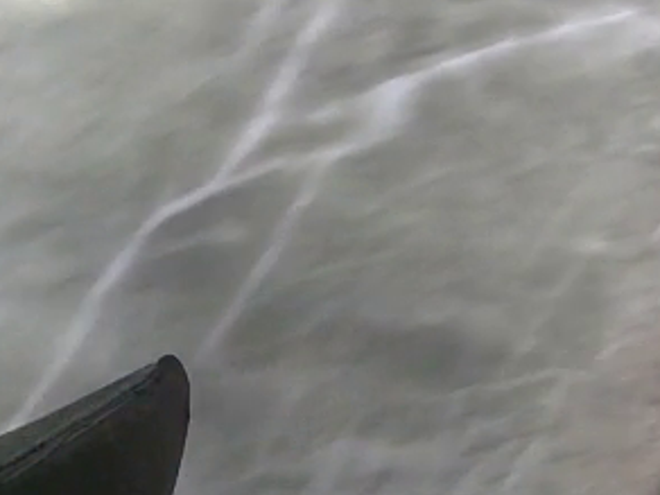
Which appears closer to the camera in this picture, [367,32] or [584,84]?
[367,32]

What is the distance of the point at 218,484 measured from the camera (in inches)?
9.51

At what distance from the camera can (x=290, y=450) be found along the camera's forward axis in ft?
0.807

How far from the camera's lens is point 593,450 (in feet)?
0.906

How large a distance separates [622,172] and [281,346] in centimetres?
11.6

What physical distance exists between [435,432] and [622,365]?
67mm

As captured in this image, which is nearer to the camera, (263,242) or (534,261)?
(263,242)

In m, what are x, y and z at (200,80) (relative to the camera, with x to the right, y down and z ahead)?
(-0.031, -0.040, 0.225)

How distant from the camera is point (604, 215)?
264 mm

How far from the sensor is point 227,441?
0.788 ft

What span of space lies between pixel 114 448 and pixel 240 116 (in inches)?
4.69

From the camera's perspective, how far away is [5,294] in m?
0.220

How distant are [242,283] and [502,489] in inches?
4.15

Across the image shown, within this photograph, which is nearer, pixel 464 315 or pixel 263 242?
pixel 263 242

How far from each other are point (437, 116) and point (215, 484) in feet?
0.380

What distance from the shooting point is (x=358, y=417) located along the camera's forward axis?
0.822 feet

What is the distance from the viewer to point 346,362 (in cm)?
24.7

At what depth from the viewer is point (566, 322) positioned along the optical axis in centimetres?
26.6

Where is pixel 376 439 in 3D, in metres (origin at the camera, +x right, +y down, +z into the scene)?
(0.013, 0.055, 0.253)

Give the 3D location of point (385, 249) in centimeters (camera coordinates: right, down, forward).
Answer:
(1.6, 0.1, 24.5)

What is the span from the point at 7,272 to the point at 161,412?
0.092 metres
